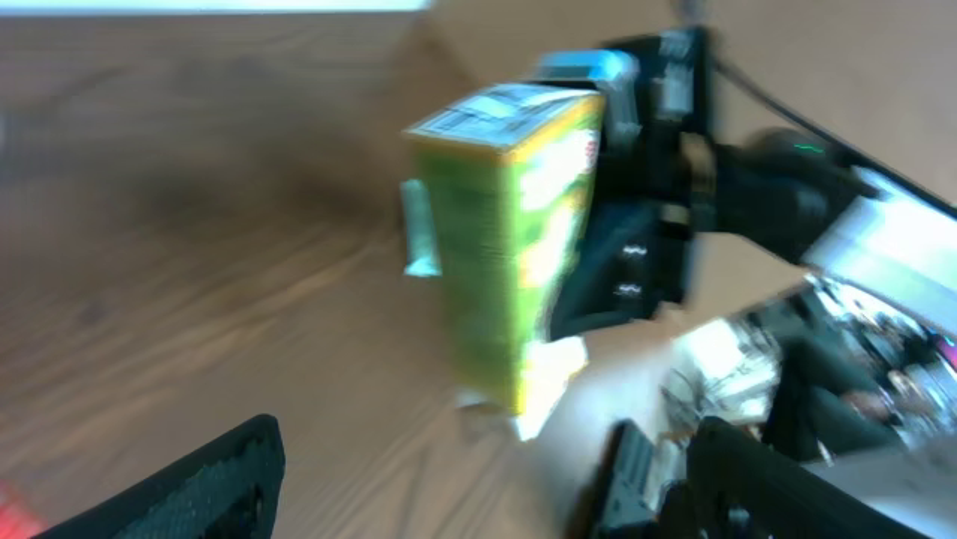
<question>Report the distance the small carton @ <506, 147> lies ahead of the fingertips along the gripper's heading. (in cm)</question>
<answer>roughly 5.7 centimeters</answer>
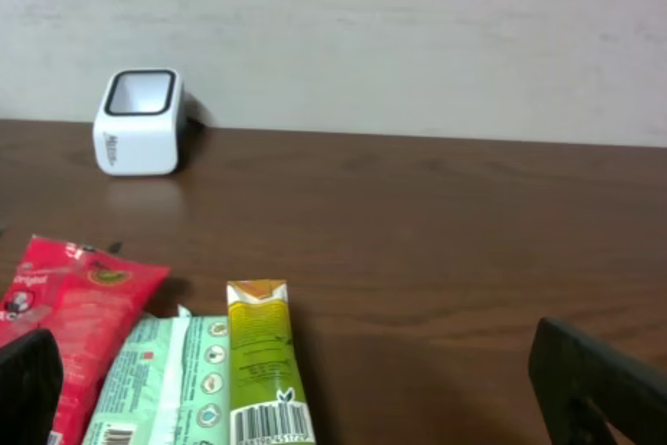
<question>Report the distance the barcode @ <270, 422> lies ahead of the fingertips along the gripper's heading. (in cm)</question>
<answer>roughly 6.9 centimeters</answer>
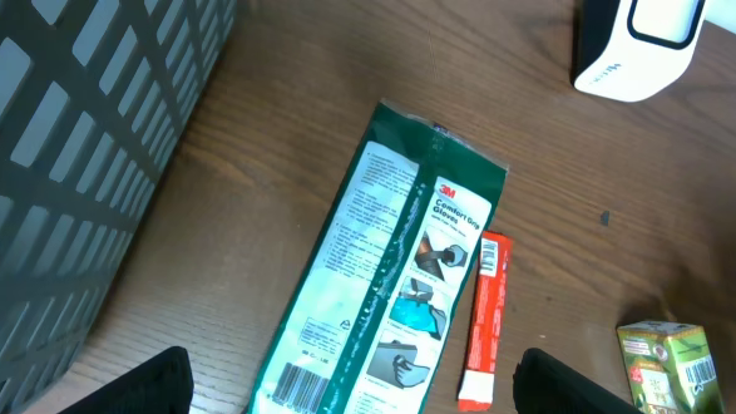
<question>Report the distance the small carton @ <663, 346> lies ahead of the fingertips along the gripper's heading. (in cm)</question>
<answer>roughly 19.5 centimeters</answer>
